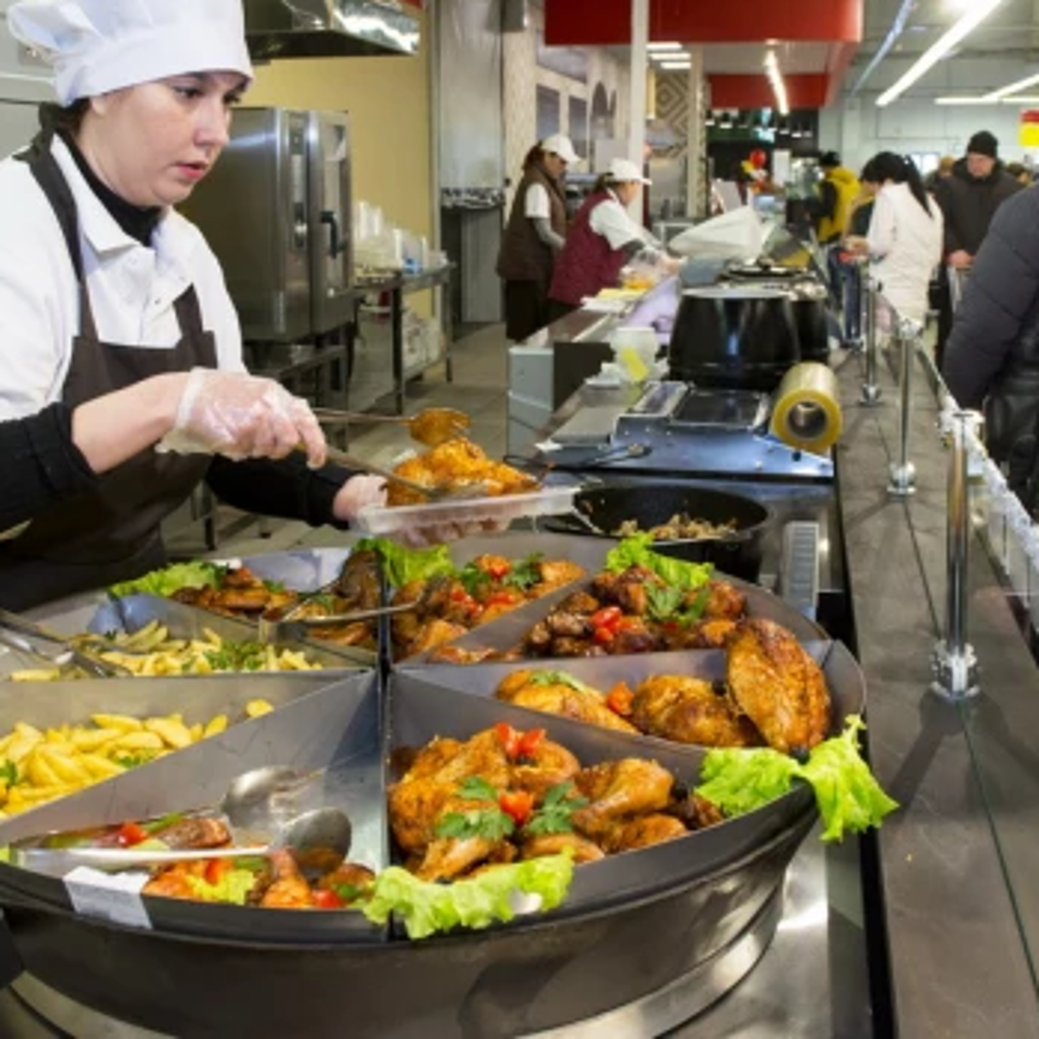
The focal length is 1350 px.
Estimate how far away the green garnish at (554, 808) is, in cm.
124.8
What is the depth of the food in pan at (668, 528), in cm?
220.7
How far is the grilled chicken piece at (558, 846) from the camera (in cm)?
117.4
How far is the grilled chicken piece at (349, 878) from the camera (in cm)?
116.5
